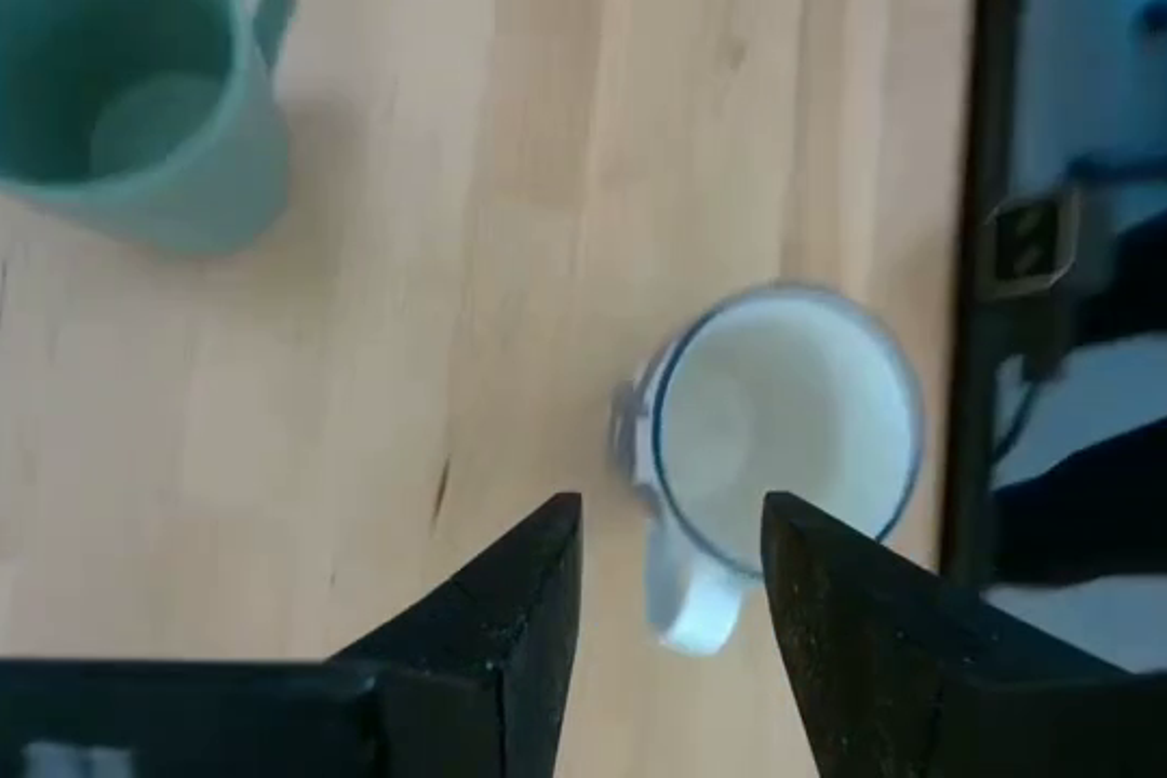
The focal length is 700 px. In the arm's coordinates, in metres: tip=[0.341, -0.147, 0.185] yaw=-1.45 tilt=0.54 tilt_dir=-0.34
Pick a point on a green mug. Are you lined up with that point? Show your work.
Green mug: at (91, 104)
Where the gripper would land: (513, 498)
Offset right in the picture ≈ -0.158 m
Offset up in the picture ≈ 0.141 m
Picture right, in the arm's axes = (cos(yaw), sin(yaw)) = (cos(-1.45), sin(-1.45)) = (0.121, -0.993)
Picture up, in the arm's axes = (-sin(yaw), cos(yaw)) = (0.993, 0.121)
Move = offset right · picture right + offset up · picture up = -0.158 · (0.121, -0.993) + 0.141 · (0.993, 0.121) = (0.121, 0.174) m
Goal = tip + move = (0.341, -0.147) + (0.121, 0.174) = (0.462, 0.027) m
Distance to move = √(0.121² + 0.174²) = 0.212 m
Lined up (within 0.02 m)? 0.212 ≥ 0.02, so no
